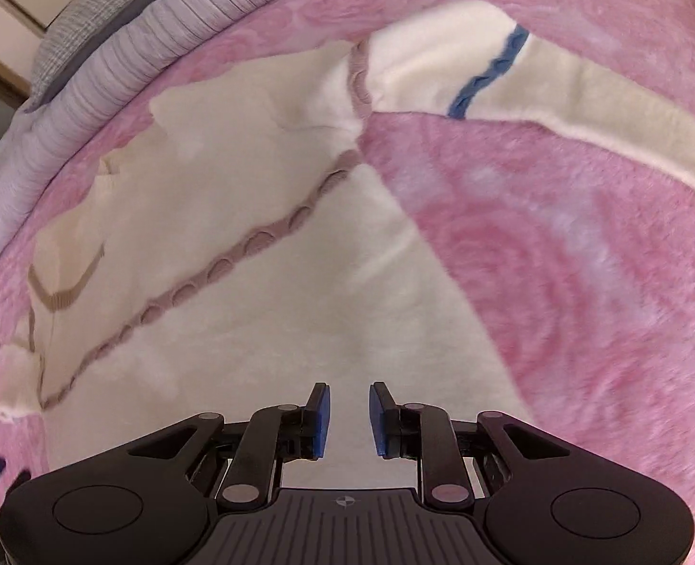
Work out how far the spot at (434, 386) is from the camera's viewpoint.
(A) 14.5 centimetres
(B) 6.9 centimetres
A
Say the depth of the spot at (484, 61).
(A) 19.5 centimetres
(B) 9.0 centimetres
A
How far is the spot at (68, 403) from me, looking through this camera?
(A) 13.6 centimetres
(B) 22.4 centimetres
B
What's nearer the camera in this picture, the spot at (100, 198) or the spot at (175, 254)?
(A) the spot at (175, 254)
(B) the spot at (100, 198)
A
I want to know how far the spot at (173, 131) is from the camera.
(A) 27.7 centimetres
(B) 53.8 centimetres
A
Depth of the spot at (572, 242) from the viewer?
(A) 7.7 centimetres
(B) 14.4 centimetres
B
